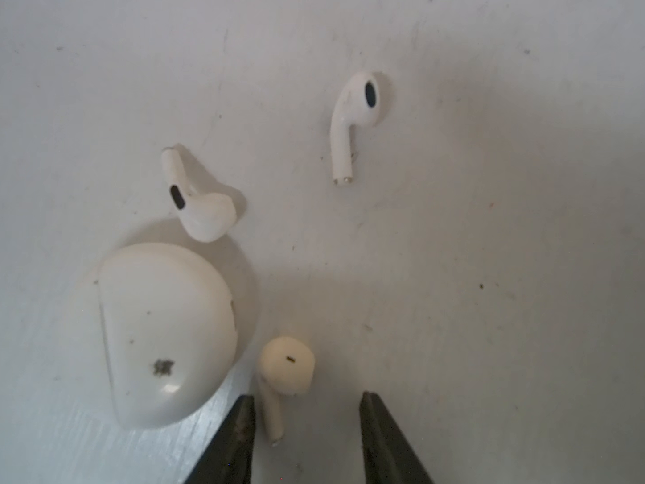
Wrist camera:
Input: What's the range from the camera to the point at <340, 445>? Roughly is fine. Reply in plain English.
Output: Looks like 4 inches.
Input: please estimate depth for the point at <328, 299>
Roughly is fine. Reply in plain English.
Output: It's roughly 4 inches from the lens.
Input: Estimate how far the point at <626, 157> lies from the point at <51, 47> in the physical scene. Roughly is fine. Reply in plain English.
Output: They're about 8 inches apart.
Input: Compute the depth of the point at <51, 47> in camera coordinates. Roughly is fine. Reply in plain English.
Output: Looks like 4 inches.
Input: Calculate the distance from the point at <611, 254> to the point at <30, 454>. Roughly is fine. Reply in plain English.
Output: Best guess: 8 inches.
Input: Tell me if the point at <30, 454> is nearer to the camera than 7 inches. Answer yes or no.
Output: Yes
Input: quick q: the point at <611, 254> under 8 inches from the cam? Answer yes or no.
Output: Yes
